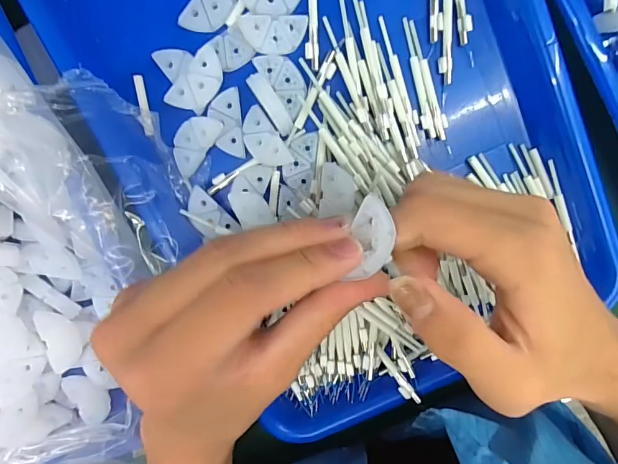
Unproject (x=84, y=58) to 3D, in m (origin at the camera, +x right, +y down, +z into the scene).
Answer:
(-0.124, -0.096, 0.240)

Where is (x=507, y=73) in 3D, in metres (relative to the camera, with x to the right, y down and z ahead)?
(0.120, -0.096, 0.249)

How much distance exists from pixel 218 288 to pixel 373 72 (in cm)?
16.6

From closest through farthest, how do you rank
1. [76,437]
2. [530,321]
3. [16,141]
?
[530,321] → [16,141] → [76,437]

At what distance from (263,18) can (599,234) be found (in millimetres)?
234

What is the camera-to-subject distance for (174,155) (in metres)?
0.253

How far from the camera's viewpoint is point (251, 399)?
0.171m

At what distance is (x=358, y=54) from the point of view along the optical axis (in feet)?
0.805

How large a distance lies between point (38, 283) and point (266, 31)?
20.3 cm

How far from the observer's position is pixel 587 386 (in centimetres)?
17.2

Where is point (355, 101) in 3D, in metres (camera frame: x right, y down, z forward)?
(0.028, -0.077, 0.245)

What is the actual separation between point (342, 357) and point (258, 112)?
0.160 m

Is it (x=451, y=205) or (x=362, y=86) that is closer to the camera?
(x=451, y=205)

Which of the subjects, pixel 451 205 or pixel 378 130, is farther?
pixel 378 130

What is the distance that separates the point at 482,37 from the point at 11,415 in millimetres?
366

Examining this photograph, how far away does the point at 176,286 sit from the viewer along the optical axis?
15.0 centimetres

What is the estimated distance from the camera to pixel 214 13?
240 millimetres

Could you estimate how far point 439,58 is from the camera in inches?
9.69

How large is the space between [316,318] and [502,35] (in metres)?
0.204

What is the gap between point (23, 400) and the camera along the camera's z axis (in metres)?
0.263

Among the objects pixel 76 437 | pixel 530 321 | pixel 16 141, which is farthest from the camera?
pixel 76 437

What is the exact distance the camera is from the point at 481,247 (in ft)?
0.511

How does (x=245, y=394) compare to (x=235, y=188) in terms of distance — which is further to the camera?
(x=235, y=188)
